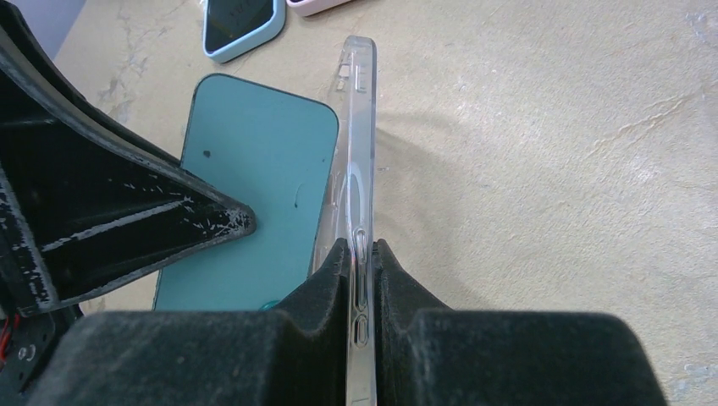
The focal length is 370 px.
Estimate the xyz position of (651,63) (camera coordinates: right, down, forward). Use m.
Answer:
(0.120, -0.061, 0.152)

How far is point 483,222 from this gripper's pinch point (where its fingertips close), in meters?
0.06

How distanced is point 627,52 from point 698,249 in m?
0.09

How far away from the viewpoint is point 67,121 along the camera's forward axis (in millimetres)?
119

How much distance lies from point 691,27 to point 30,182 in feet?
0.83

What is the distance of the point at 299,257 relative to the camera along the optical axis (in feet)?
0.62

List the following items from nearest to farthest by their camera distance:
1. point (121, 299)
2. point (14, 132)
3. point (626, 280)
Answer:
point (14, 132) < point (626, 280) < point (121, 299)

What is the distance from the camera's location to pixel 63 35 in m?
0.49

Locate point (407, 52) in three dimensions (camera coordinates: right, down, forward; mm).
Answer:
(24, -91, 212)

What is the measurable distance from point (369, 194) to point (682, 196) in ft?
0.39

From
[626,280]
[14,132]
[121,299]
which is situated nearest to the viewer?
[14,132]

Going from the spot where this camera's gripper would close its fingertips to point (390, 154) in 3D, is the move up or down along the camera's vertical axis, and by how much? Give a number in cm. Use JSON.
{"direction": "up", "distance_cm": 4.5}

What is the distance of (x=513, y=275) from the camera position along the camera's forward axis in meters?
0.16

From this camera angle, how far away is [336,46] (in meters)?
0.24

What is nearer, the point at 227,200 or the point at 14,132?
the point at 14,132

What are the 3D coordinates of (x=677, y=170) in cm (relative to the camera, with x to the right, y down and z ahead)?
(12.0, -1.5, 14.0)

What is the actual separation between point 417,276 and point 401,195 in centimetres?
4.3

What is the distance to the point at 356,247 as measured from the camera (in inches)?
5.02

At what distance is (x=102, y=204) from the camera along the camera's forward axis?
13.4 cm

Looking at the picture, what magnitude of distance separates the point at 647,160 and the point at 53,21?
2.178 feet

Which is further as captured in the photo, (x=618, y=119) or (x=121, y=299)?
(x=121, y=299)

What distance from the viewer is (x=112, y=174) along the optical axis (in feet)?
0.44

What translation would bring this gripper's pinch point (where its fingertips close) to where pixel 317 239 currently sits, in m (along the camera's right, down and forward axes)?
(-0.025, 0.001, 0.049)

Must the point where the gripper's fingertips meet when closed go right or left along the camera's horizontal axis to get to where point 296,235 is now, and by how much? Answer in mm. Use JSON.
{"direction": "left", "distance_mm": 34}

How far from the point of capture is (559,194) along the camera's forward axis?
158 millimetres

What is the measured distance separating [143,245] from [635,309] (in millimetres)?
192

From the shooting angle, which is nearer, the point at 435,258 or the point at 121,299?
the point at 435,258
